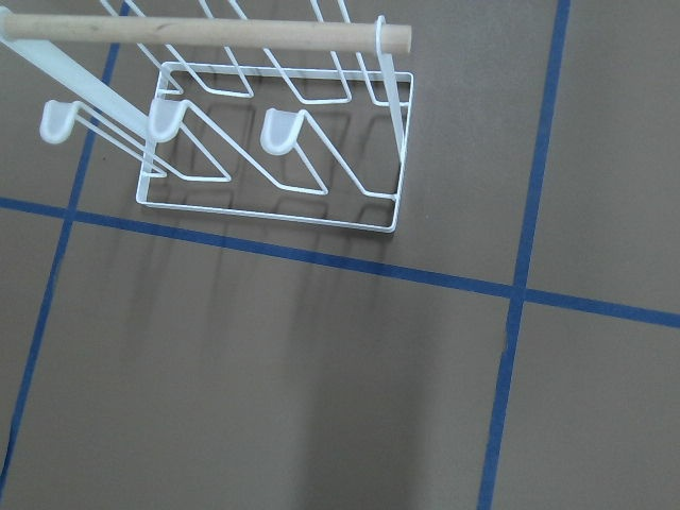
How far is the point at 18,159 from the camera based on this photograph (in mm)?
473

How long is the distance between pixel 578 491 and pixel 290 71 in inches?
15.49

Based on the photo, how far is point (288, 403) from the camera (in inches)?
15.44

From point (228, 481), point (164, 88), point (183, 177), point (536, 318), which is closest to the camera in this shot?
point (536, 318)

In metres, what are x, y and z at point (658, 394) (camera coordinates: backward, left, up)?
(-0.345, -0.224, -0.100)

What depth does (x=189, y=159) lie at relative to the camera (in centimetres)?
43.5

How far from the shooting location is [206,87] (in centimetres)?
43.1

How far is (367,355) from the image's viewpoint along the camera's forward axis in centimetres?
38.6

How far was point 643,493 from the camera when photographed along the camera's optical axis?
33.9 centimetres

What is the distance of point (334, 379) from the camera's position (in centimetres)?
38.8

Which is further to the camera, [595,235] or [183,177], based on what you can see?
[183,177]

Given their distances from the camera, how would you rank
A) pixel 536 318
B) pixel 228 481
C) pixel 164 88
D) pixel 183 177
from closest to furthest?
pixel 536 318 < pixel 228 481 < pixel 183 177 < pixel 164 88

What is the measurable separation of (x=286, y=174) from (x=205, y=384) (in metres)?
0.19

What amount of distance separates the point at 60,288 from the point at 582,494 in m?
0.46

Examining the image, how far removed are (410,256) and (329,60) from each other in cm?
18.6

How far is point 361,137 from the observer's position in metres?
0.41

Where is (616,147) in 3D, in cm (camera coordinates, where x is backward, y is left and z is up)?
(-37.4, -21.0, 8.1)

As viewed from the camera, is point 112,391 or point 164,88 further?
point 164,88

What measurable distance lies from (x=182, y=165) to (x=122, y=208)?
6.8 centimetres

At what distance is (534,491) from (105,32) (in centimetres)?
40.3

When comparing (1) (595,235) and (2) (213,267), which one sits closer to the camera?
(1) (595,235)

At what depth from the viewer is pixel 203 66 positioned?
43.5 cm

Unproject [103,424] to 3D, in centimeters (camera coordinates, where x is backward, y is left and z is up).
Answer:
(-41.7, 20.2, -14.6)
